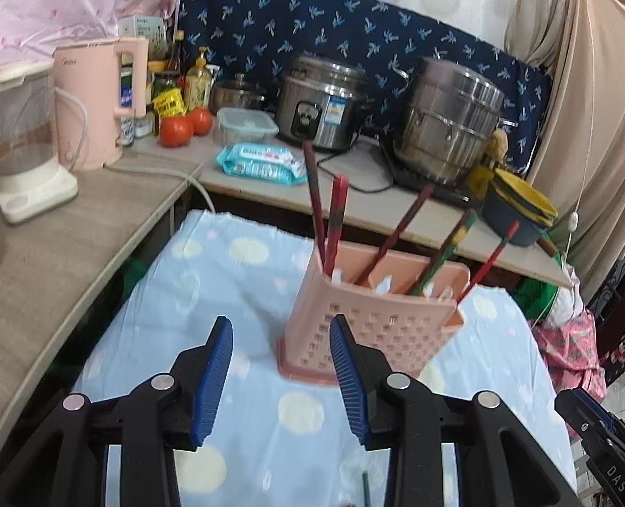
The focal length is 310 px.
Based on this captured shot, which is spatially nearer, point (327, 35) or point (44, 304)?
point (44, 304)

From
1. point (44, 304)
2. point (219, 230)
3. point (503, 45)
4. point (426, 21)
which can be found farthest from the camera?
point (503, 45)

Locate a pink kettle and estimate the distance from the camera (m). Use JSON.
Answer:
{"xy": [93, 106], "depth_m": 0.385}

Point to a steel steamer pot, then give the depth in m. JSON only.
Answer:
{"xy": [447, 118], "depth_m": 0.672}

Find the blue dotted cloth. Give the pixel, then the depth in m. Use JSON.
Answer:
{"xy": [228, 297], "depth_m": 0.374}

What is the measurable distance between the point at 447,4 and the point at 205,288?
1274mm

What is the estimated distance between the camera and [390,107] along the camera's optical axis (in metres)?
1.018

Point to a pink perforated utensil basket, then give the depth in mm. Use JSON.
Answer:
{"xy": [374, 318], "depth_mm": 265}

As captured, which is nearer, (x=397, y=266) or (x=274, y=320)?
(x=397, y=266)

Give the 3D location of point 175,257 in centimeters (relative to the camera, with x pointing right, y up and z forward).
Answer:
(-19.0, -0.7, 40.1)

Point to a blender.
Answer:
[22,127]

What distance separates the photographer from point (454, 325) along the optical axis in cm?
31.7

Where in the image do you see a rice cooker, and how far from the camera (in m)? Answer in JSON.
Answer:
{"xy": [322, 104], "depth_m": 0.744}

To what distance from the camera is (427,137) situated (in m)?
0.718

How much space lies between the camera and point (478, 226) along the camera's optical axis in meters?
0.763

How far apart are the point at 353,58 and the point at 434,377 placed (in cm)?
98.2

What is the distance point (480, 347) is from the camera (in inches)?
17.12

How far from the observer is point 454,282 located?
33.7cm

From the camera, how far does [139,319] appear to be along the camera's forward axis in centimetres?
30.9

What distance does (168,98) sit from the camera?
2.411 ft

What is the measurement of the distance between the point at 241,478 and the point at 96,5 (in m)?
0.955

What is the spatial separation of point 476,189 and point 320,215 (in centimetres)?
86.1

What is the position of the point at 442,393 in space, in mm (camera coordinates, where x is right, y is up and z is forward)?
(173, -181, 349)
